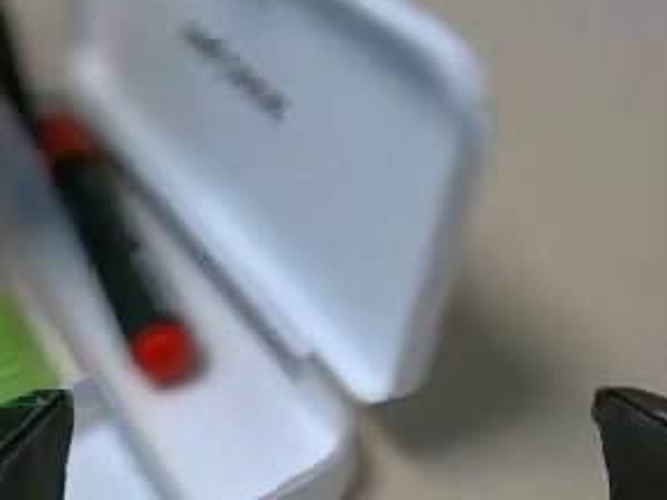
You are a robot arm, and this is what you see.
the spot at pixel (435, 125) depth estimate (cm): 17
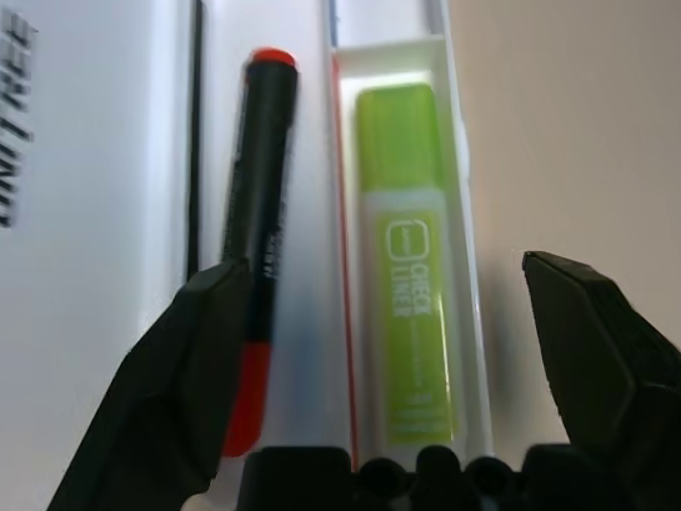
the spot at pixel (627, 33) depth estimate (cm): 17
